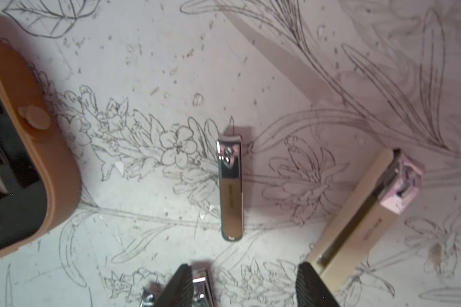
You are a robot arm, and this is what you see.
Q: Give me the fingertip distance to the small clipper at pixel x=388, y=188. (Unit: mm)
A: 75 millimeters
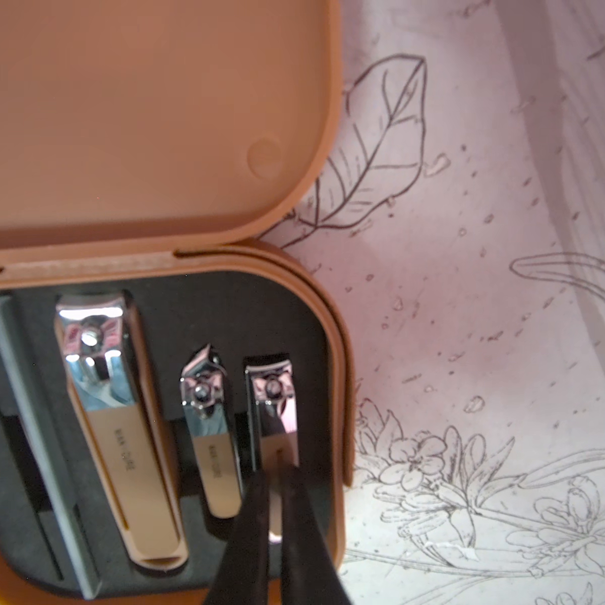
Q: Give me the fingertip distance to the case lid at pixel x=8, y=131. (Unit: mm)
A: 103 millimeters
